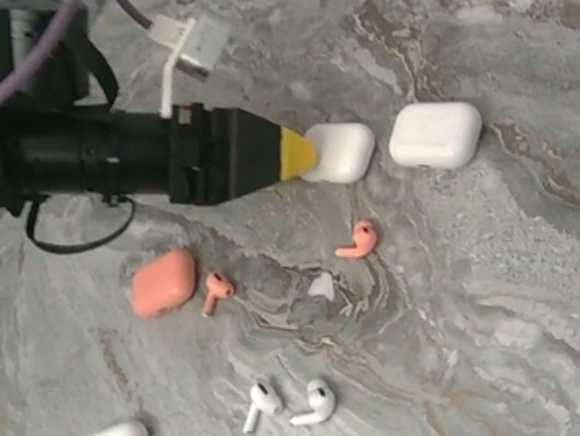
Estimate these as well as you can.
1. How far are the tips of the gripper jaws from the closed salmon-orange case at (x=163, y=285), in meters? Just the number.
0.416
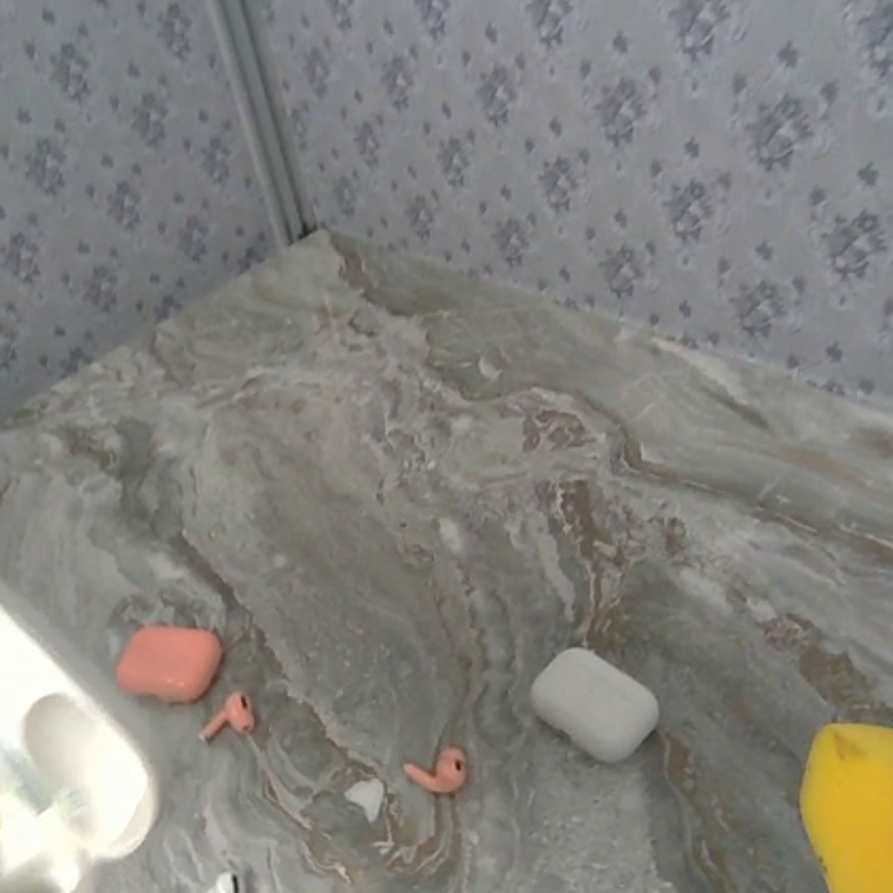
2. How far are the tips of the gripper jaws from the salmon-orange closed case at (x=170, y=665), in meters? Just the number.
0.410
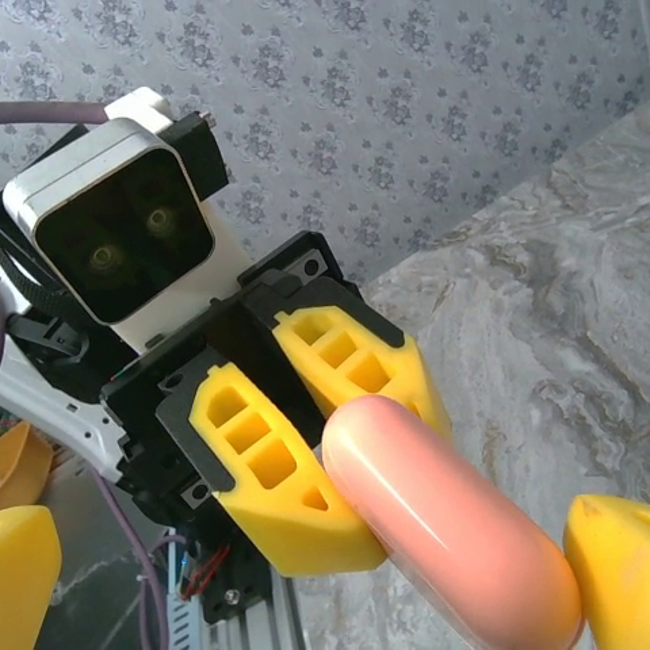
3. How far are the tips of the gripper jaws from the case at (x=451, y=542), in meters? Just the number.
0.025
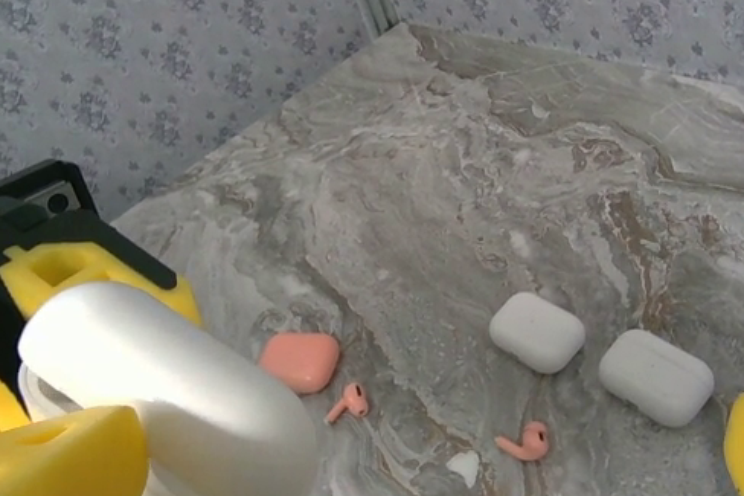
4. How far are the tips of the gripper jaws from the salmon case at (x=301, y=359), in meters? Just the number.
0.349
